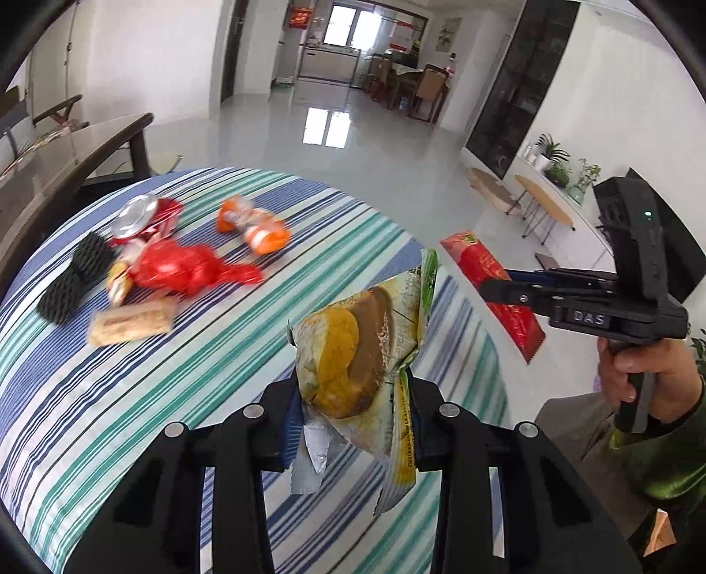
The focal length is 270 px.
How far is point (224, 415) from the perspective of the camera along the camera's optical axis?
170 millimetres

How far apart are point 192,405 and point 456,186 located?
6.908ft

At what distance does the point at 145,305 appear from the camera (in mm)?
186

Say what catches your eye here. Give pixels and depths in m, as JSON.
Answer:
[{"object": "crushed red can", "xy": [141, 217], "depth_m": 0.211}, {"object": "yellow-green snack bag", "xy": [357, 348], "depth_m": 0.090}, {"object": "orange packet", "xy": [251, 225], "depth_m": 0.259}, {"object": "red plastic bag", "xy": [176, 269], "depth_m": 0.196}, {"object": "beige biscuit pack", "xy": [132, 324], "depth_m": 0.172}, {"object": "striped table", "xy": [132, 397], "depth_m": 0.151}]

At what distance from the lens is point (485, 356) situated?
26.1 centimetres

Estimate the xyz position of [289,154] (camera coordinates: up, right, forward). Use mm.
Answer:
(920, -412, 1556)

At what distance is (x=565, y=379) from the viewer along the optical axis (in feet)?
2.951

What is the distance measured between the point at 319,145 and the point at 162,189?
172.6 centimetres

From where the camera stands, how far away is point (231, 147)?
150.0 centimetres

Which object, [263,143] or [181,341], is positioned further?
[263,143]

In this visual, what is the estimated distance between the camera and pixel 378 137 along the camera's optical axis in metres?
2.210

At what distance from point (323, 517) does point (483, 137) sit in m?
3.055

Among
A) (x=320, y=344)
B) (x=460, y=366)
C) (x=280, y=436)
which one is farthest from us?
(x=460, y=366)

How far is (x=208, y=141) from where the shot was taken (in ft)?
4.948

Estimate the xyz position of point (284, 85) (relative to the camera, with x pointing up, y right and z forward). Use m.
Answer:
(3.295, -1.071, 3.202)

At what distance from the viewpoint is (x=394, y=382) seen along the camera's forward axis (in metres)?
0.086

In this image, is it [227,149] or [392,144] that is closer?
[227,149]

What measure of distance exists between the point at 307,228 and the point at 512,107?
2.709 metres
